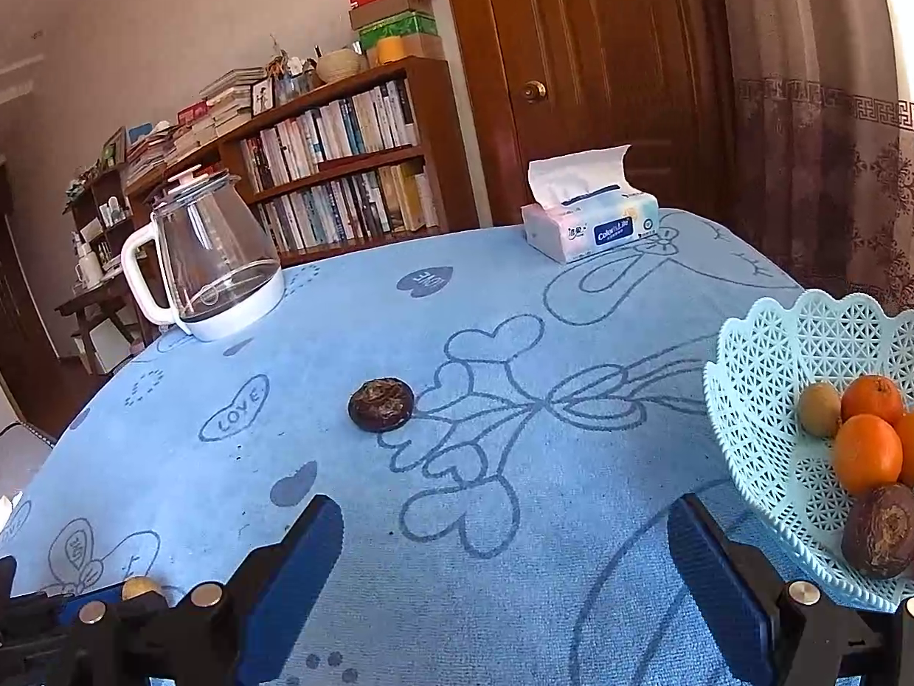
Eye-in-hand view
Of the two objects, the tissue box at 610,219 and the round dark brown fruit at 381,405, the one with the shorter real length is the round dark brown fruit.
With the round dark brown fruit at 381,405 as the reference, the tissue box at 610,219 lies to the right in the picture.
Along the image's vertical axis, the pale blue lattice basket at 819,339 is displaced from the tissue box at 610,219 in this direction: down.
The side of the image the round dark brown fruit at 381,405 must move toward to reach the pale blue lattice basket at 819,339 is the right.
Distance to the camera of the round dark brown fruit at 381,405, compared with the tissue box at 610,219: closer.
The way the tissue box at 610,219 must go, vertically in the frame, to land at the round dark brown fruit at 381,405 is down.
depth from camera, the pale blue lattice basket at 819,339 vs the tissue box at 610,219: closer
